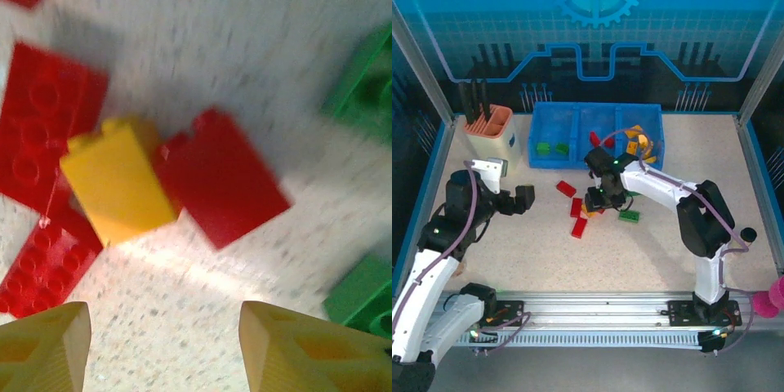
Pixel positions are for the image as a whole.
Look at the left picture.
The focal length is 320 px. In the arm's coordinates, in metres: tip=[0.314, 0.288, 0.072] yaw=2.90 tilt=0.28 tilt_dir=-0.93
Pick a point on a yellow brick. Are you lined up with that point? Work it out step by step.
Yellow brick: at (118, 192)
Spot straight below the gripper: (191, 237)
Error right in the picture ≈ -0.023 m
Error up in the picture ≈ 0.029 m
Picture right, in the arm's axes = (cos(yaw), sin(yaw)) = (cos(2.90), sin(2.90)) = (-0.971, 0.239)
Picture up, in the arm's axes = (-sin(yaw), cos(yaw)) = (-0.239, -0.971)
Move = error right * picture right + error up * picture up = -0.023 * (-0.971, 0.239) + 0.029 * (-0.239, -0.971) = (0.015, -0.034) m
Target = tip + move = (0.314, 0.288) + (0.015, -0.034) = (0.329, 0.254) m
Distance to move = sqrt(0.015^2 + (-0.034)^2) = 0.037 m
Lined up (within 0.02 m)? 0.037 >= 0.02, so no
